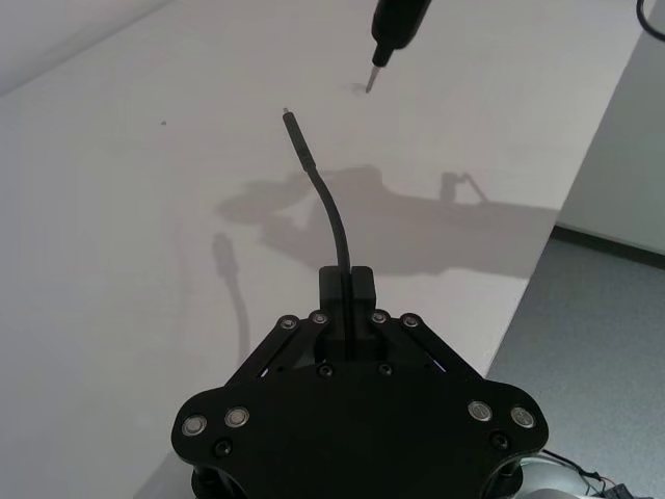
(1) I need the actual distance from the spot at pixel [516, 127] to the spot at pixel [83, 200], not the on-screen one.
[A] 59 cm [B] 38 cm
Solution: B
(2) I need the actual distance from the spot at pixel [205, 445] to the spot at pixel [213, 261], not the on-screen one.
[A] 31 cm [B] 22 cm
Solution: B
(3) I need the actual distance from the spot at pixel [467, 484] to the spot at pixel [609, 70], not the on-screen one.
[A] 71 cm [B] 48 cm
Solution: B
